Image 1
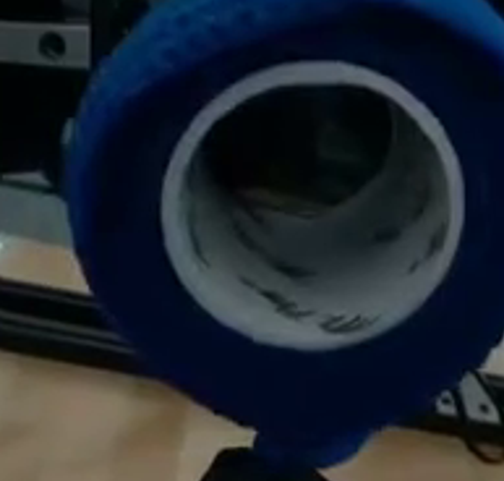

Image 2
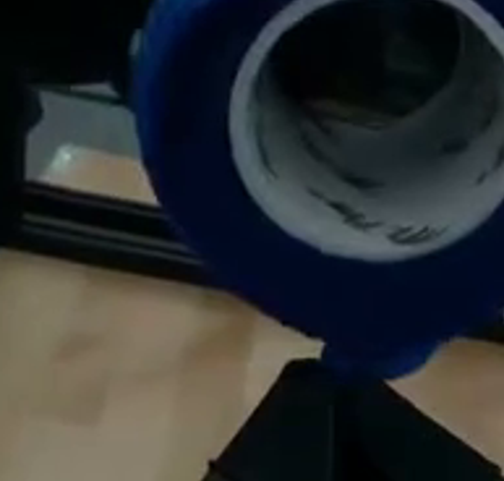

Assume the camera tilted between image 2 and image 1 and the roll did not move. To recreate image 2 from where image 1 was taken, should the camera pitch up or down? Down.
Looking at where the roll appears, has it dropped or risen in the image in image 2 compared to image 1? Risen.
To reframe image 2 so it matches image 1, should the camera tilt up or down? Up.
